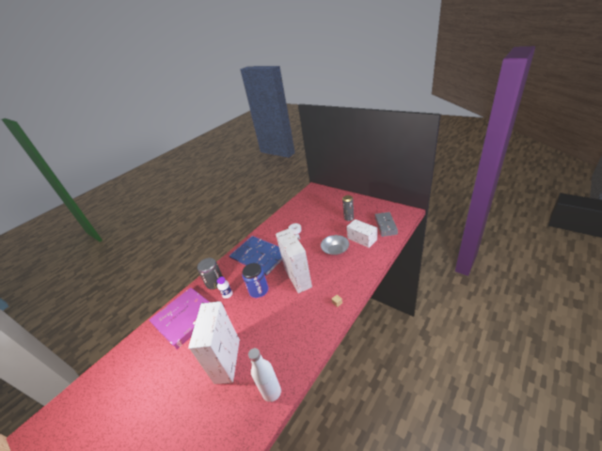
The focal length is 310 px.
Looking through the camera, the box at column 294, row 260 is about one hundred sixteen centimetres away.
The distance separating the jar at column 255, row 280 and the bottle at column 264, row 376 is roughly forty-one centimetres.
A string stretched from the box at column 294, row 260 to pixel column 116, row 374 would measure seventy-six centimetres.
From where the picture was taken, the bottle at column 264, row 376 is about eighty-six centimetres away.
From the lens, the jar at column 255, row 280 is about one hundred twenty-one centimetres away.
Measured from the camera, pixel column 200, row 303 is one hundred twenty-six centimetres away.
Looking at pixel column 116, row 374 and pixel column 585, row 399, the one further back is pixel column 585, row 399.
